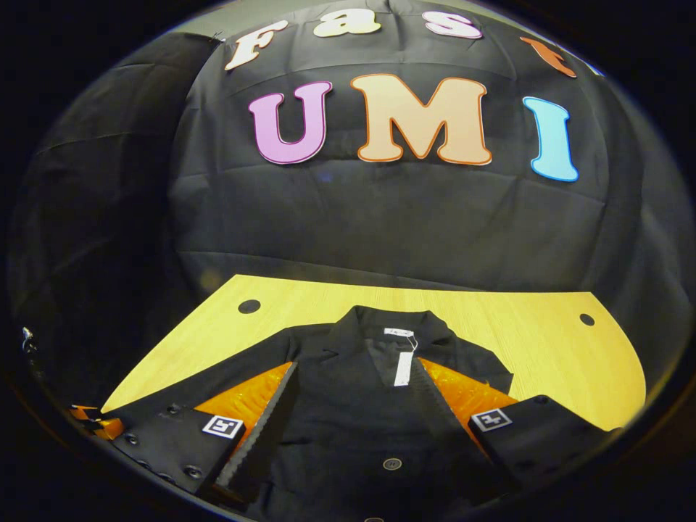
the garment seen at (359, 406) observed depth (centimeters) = 26.6
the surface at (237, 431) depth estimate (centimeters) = 5.8
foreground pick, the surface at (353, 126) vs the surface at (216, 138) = surface at (353, 126)
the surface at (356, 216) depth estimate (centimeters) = 68.1
